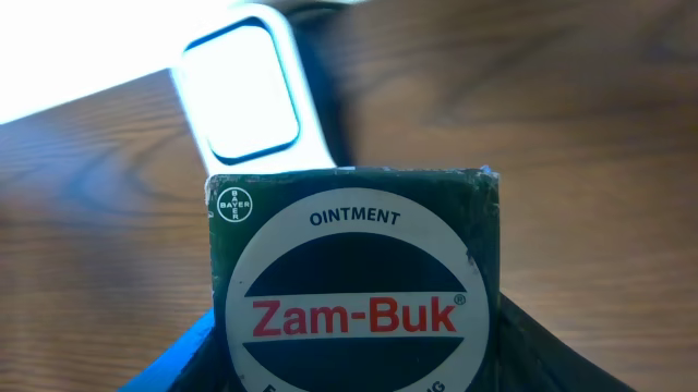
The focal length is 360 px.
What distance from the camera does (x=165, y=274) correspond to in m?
0.340

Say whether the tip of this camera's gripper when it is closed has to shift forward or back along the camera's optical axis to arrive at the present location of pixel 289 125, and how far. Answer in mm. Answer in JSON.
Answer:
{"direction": "forward", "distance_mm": 133}

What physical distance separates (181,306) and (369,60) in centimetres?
27.9

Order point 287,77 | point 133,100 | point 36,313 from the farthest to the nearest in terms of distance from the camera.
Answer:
point 36,313
point 133,100
point 287,77

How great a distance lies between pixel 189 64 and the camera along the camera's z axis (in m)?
0.231

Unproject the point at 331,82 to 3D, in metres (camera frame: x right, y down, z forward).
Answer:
(-0.012, -0.092, 0.291)

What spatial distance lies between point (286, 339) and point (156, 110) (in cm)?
35.1

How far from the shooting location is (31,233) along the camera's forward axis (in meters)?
0.411

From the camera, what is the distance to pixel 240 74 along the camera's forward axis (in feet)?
0.738

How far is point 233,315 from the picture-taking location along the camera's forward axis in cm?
7.3

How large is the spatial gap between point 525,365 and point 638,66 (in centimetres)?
25.1

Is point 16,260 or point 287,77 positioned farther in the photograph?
point 16,260

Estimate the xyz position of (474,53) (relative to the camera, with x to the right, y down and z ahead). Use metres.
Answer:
(0.094, -0.102, 0.255)

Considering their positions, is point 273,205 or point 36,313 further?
point 36,313

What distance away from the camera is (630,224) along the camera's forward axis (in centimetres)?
22.0

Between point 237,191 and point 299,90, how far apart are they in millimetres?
167

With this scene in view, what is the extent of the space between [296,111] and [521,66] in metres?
0.160

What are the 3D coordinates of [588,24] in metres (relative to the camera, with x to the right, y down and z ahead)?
(0.161, -0.113, 0.233)

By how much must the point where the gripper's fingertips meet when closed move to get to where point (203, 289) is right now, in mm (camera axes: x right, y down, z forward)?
(-131, 52, 230)

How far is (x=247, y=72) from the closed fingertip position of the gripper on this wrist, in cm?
18.2

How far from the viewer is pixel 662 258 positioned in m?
0.214

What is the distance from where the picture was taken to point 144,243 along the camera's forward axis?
35.0cm

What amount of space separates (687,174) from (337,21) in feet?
0.863

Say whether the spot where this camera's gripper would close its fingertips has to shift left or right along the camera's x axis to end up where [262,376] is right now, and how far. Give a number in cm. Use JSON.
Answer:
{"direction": "left", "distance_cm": 1.7}

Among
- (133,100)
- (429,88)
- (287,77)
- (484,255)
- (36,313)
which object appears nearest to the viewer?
(484,255)

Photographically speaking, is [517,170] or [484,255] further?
[517,170]

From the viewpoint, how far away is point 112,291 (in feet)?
1.190
